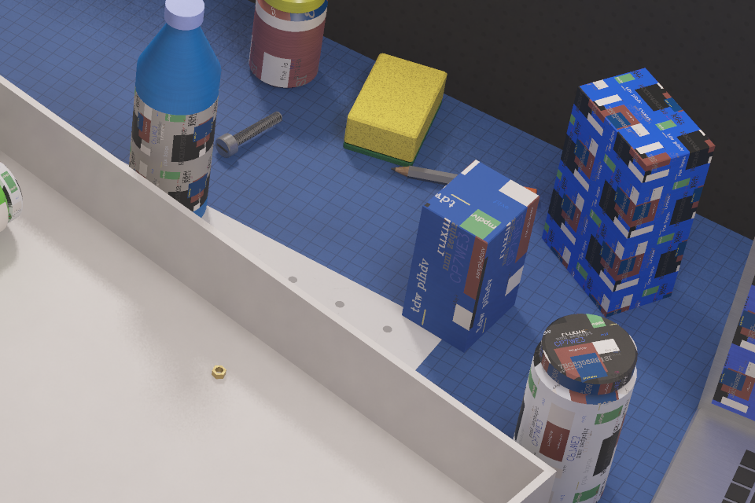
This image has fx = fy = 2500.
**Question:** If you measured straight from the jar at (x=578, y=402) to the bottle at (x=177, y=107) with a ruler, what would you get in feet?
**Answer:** 1.3

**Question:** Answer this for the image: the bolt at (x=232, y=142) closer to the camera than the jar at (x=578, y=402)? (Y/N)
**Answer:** N

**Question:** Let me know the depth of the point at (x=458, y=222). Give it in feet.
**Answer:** 6.2

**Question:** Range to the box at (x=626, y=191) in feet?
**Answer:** 6.4

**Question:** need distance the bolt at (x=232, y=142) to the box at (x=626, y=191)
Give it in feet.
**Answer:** 1.2

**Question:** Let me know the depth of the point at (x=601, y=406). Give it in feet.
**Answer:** 5.8

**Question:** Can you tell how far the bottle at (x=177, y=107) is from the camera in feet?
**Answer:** 6.3

